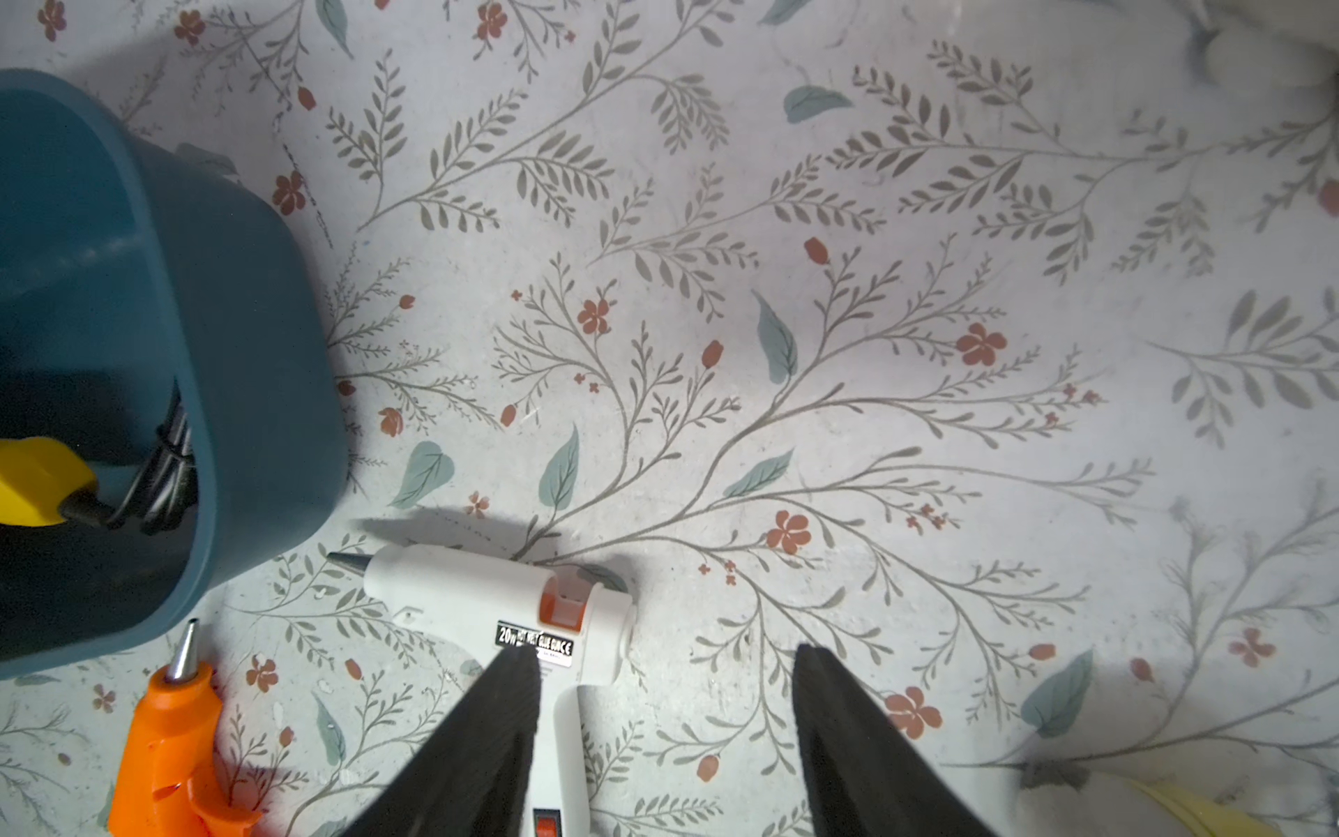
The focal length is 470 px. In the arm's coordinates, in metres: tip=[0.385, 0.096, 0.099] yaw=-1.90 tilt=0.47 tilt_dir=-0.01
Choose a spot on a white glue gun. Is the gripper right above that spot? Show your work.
White glue gun: pixel (485, 602)
Where the gripper would land: (701, 545)
Offset right in the image ≈ -0.077 m
Offset up in the image ≈ -0.018 m
Image right, in the arm's axes = (cos(yaw), sin(yaw)) = (cos(-1.90), sin(-1.90)) = (-0.323, -0.946)
Image up, in the arm's axes = (-sin(yaw), cos(yaw)) = (0.946, -0.323)
Move = offset right × image right + offset up × image up = -0.077 × (-0.323, -0.946) + (-0.018) × (0.946, -0.323) = (0.008, 0.079) m
New position = tip + move = (0.385, 0.096) + (0.008, 0.079) = (0.393, 0.175) m
Distance to move = √(0.008² + 0.079²) = 0.079 m
Lined up (within 0.02 m)? 0.079 ≥ 0.02, so no
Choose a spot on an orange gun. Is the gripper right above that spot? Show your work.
Orange gun: pixel (169, 800)
Where the gripper would land: (701, 545)
Offset right in the image ≈ -0.228 m
Offset up in the image ≈ -0.112 m
Image right, in the arm's axes = (cos(yaw), sin(yaw)) = (cos(-1.90), sin(-1.90)) = (-0.323, -0.946)
Image up, in the arm's axes = (-sin(yaw), cos(yaw)) = (0.946, -0.323)
Move = offset right × image right + offset up × image up = -0.228 × (-0.323, -0.946) + (-0.112) × (0.946, -0.323) = (-0.032, 0.252) m
New position = tip + move = (0.385, 0.096) + (-0.032, 0.252) = (0.353, 0.348) m
Distance to move = √((-0.032)² + 0.252²) = 0.254 m
Lined up (within 0.02 m)? 0.254 ≥ 0.02, so no
